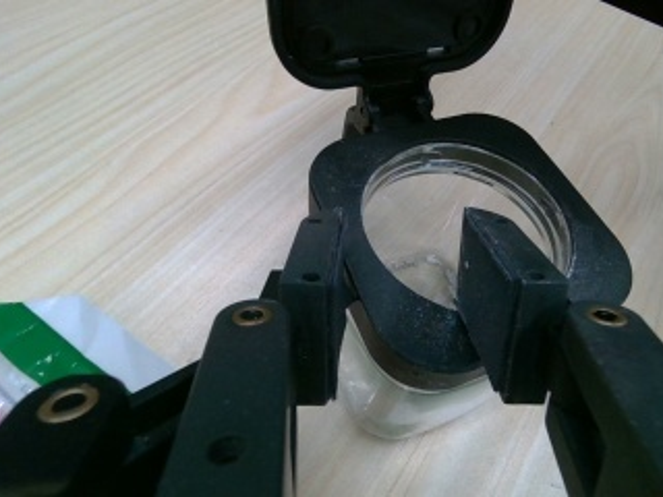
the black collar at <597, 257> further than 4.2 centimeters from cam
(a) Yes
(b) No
a
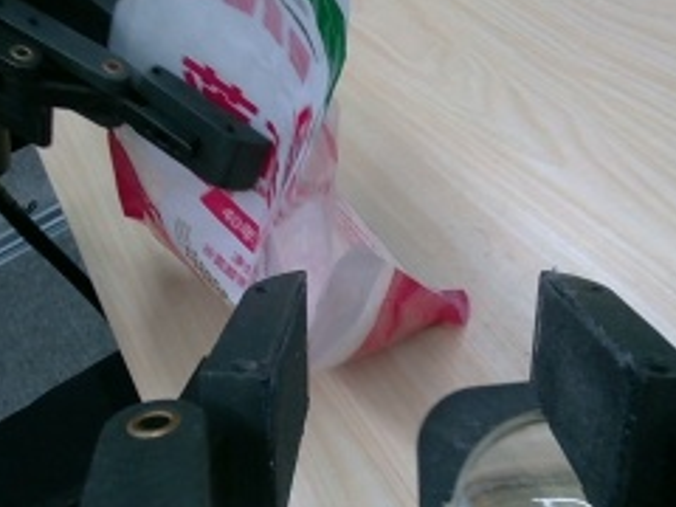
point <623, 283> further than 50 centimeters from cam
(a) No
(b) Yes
a
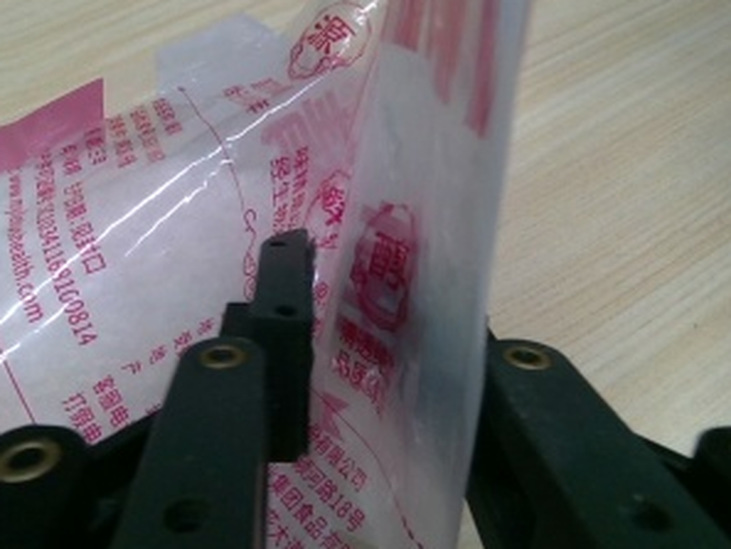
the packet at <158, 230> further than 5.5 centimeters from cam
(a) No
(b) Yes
b
